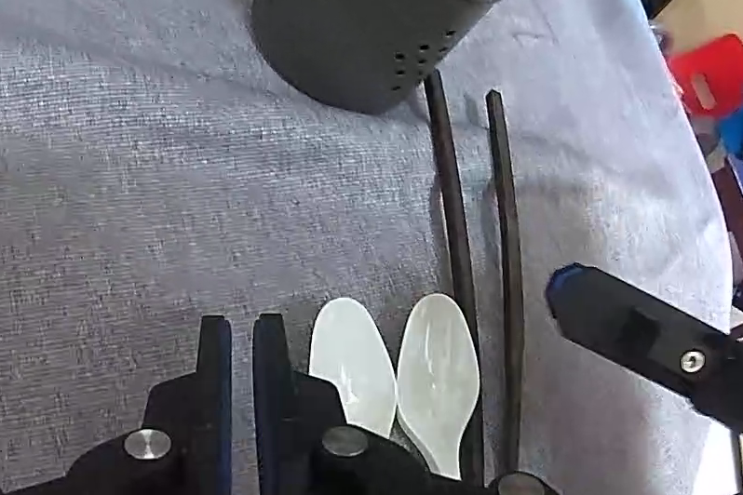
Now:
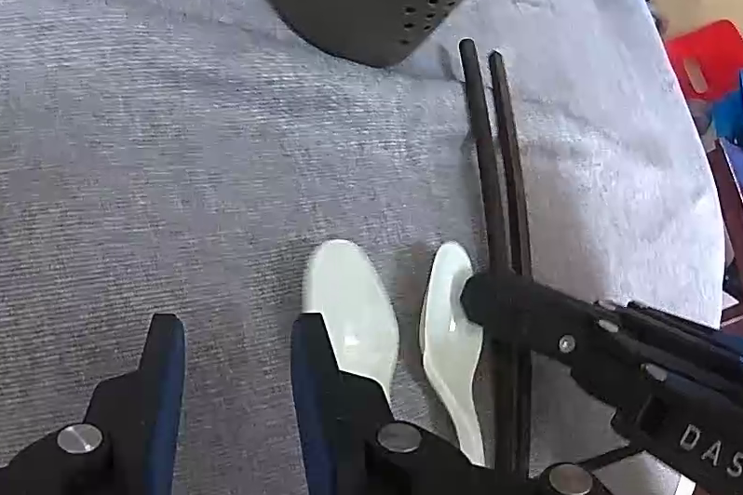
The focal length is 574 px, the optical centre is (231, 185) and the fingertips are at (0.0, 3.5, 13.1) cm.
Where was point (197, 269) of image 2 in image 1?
[184, 328]
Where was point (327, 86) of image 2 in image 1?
[317, 137]
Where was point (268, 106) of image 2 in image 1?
[256, 161]
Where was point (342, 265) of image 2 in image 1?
[345, 325]
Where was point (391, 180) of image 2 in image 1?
[384, 230]
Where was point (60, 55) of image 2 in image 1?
[47, 114]
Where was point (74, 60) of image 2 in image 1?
[61, 118]
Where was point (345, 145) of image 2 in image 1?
[337, 197]
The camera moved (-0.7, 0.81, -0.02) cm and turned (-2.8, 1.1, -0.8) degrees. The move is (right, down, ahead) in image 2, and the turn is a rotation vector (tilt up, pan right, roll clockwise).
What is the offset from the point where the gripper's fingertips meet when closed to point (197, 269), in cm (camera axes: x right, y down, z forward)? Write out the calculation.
Match in image 1: (184, 328)
Lens distortion: too large to triangulate
Estimated depth ≈ 14.0 cm
Right of the camera = (x - centre x) × depth / focal length = (197 - 231) × 14.0 / 574 = -0.8 cm
Down from the camera = (y - centre y) × depth / focal length = (269 - 185) × 14.0 / 574 = 2.0 cm
Offset = (right, down, depth) - fingertips = (-0.8, 2.0, 14.0) - (0.0, 3.5, 13.1) = (-0.8, -1.5, 0.9) cm
Between the fingers? maybe
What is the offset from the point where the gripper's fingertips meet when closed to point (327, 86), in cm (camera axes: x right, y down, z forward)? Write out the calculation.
Match in image 1: (317, 137)
Lens distortion: too large to triangulate
Estimated depth ≈ 18.8 cm
Right of the camera = (x - centre x) × depth / focal length = (327 - 231) × 18.8 / 574 = 3.1 cm
Down from the camera = (y - centre y) × depth / focal length = (86 - 185) × 18.8 / 574 = -3.2 cm
Offset = (right, down, depth) - fingertips = (3.1, -3.2, 18.8) - (0.0, 3.5, 13.1) = (3.1, -6.7, 5.7) cm
Between the fingers? no
